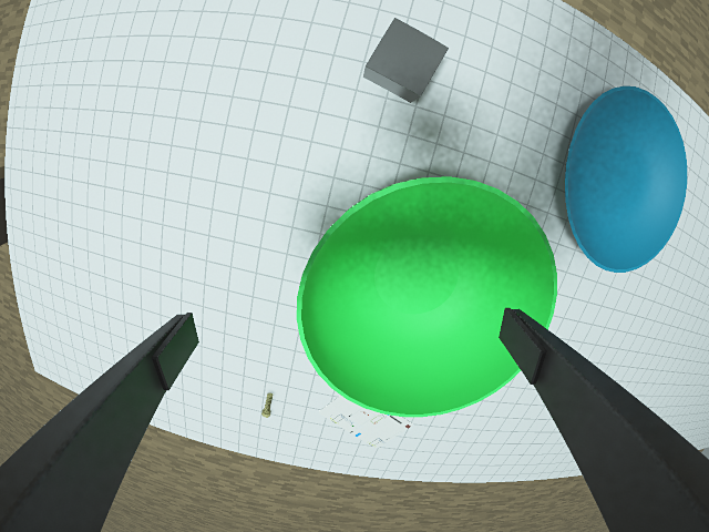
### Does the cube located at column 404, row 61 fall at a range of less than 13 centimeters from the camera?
Nope.

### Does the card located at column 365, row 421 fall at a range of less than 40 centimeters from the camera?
Yep.

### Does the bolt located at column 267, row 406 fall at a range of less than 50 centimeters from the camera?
Yep.

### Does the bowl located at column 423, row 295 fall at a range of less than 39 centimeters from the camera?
Yep.

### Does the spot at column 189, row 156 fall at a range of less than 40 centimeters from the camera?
Yep.

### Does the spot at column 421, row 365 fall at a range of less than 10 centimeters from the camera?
Nope.

